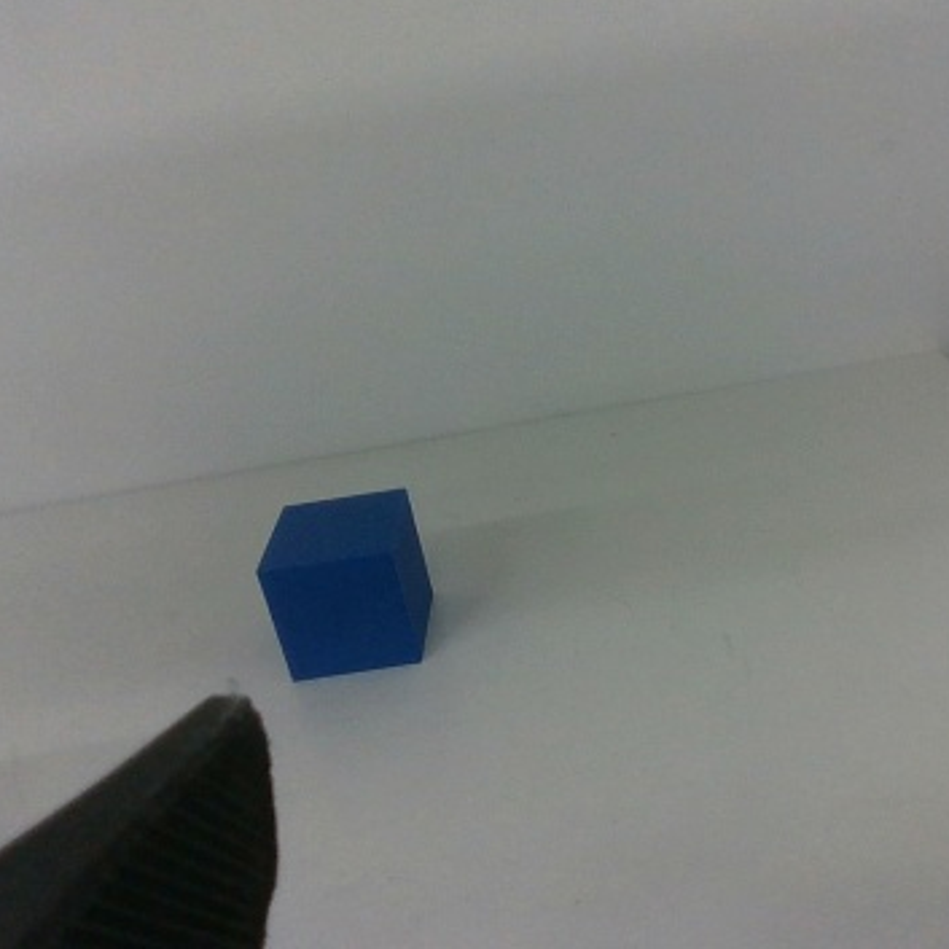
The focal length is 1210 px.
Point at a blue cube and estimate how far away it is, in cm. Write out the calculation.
Pixel: (345, 582)
Edges: (332, 502), (358, 669)
Apparent size = √((358 − 332)² + (669 − 502)²) = 169 px
True size ≈ 6.5 cm
Distance from the camera = focal length × true size ÷ apparent size = 1210 × 6.5 ÷ 169 = 46.5 cm
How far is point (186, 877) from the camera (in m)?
0.10
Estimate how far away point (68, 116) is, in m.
0.58
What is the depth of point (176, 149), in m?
0.59
